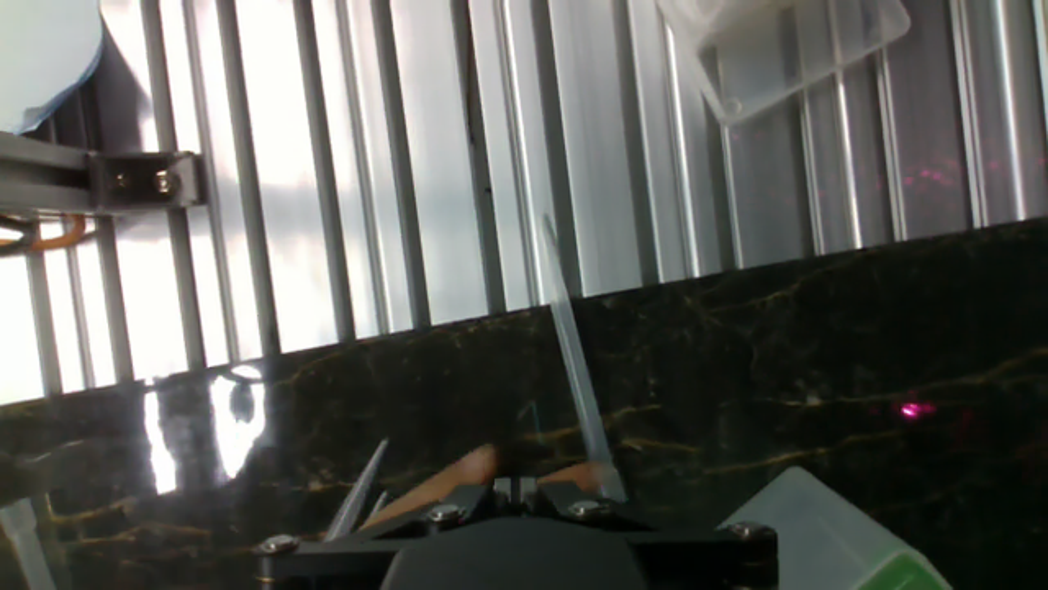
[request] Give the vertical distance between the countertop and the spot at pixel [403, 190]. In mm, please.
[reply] 0 mm.
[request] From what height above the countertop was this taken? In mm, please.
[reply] 376 mm.
